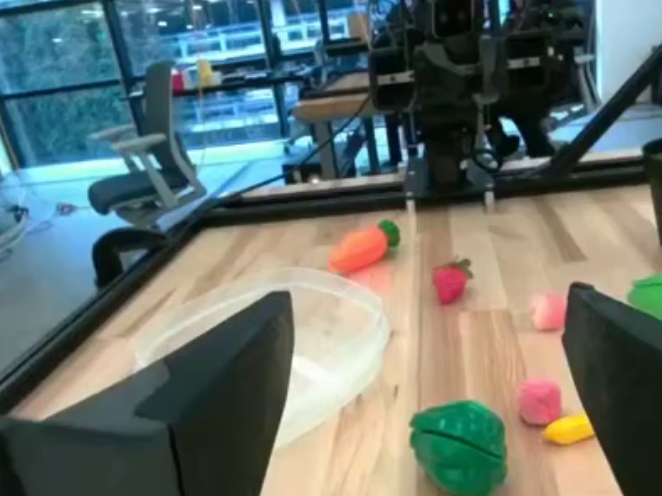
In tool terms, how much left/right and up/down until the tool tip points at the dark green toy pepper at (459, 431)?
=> 3.4cm right, 14.7cm down.
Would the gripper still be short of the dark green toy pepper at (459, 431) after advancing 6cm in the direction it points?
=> Yes.
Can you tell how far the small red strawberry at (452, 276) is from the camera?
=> 49.8cm.
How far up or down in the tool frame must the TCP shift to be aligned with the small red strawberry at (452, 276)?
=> 16.4cm down.
